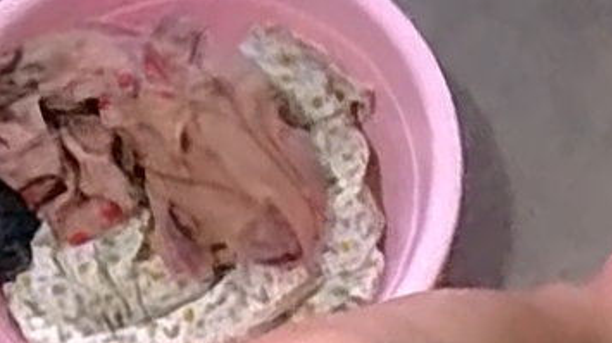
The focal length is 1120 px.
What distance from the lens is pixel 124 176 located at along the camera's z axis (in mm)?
727

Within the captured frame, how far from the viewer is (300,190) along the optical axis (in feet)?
2.43

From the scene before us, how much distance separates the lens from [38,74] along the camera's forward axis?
740 millimetres

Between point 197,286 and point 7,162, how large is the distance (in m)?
0.15

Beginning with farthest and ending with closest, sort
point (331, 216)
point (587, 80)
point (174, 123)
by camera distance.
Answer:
1. point (587, 80)
2. point (331, 216)
3. point (174, 123)

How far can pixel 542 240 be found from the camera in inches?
33.00

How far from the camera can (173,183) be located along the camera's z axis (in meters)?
0.70

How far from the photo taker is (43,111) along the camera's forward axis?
71.7 centimetres

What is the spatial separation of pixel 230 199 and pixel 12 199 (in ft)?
0.47

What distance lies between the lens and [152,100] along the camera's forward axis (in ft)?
2.25

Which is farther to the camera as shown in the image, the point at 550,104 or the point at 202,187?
the point at 550,104

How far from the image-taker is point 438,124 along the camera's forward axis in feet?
2.26

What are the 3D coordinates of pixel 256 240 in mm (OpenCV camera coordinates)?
(-33, 45, 734)

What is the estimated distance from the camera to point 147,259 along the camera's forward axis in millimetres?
737

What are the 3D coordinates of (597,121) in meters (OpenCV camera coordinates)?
(0.227, -0.039, 0.863)

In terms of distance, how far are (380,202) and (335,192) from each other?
0.04 m

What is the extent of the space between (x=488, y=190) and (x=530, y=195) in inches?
1.27

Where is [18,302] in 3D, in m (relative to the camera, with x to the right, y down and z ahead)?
(-0.185, 0.084, 0.726)

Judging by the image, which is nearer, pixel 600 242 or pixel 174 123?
pixel 174 123

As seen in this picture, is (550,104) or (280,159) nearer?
(280,159)

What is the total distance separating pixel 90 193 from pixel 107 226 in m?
0.02

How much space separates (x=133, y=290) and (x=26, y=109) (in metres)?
0.14

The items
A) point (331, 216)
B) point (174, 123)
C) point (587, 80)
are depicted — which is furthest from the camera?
point (587, 80)
